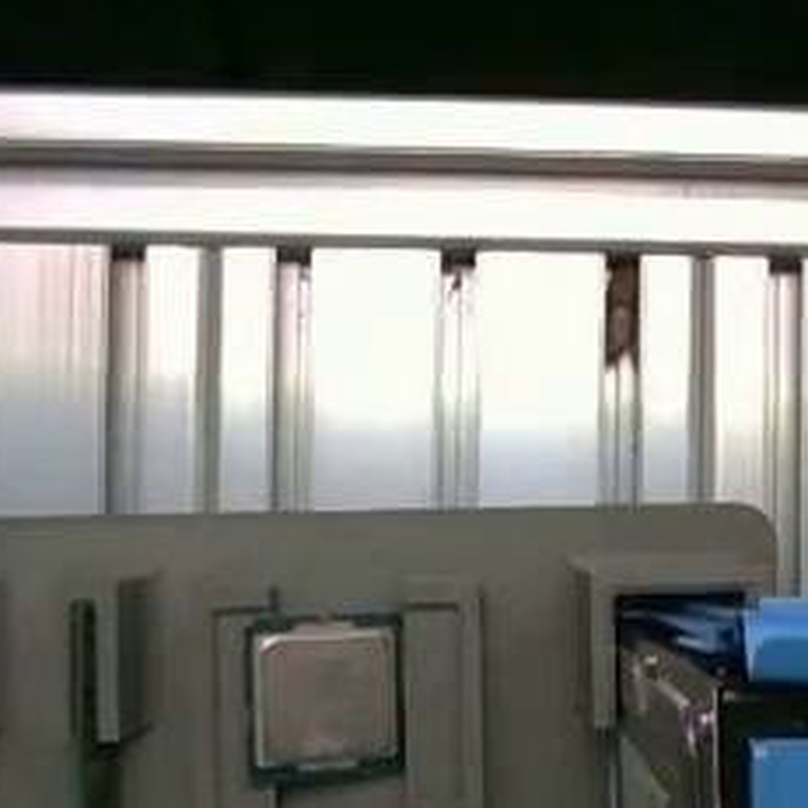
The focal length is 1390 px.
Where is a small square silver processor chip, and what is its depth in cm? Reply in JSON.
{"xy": [327, 676], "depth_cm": 31.6}
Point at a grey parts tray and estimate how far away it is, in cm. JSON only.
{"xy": [239, 767], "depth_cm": 31.5}
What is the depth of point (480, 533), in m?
0.328
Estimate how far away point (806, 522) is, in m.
0.341
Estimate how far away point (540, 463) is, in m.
0.338
